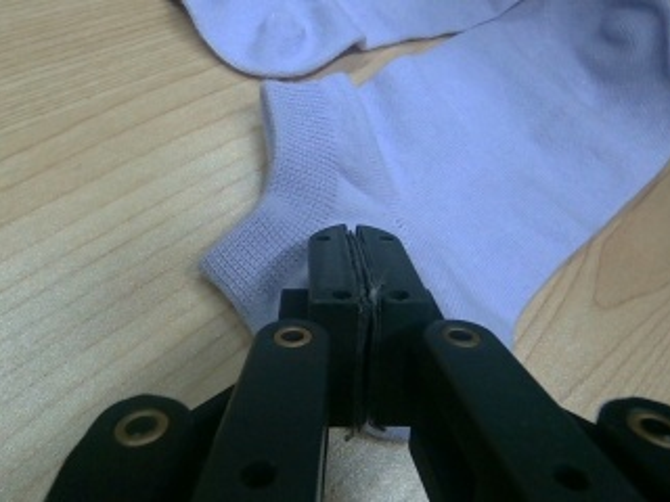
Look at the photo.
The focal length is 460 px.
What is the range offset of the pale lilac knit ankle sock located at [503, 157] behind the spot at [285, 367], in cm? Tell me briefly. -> The gap is 8.6 cm.
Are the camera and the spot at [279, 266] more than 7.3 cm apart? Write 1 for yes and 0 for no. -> 1
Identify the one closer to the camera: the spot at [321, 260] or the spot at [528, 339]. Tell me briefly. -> The spot at [321, 260] is in front.
